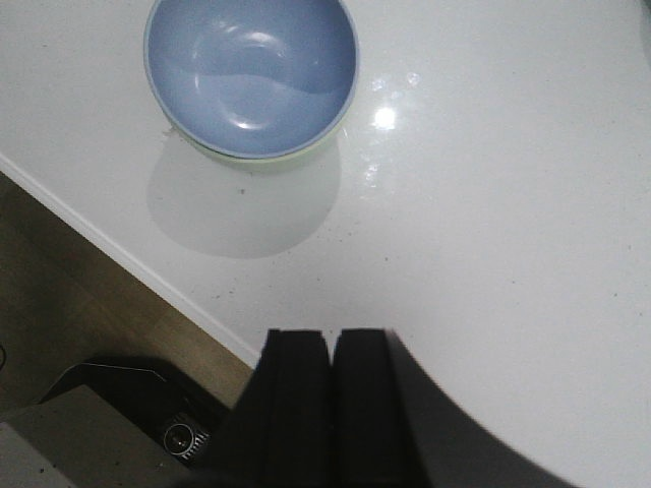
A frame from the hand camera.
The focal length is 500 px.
[request] i need the depth for the surface at x=408, y=149
A. 39 cm
B. 74 cm
C. 140 cm
[reply] A. 39 cm
[request] Using depth, how far is the surface at x=129, y=217 from the surface at x=52, y=117?
A. 11 cm
B. 6 cm
[reply] A. 11 cm
[request] Tell me the distance between the camera and the surface at x=70, y=28.
A. 42 cm
B. 77 cm
[reply] A. 42 cm
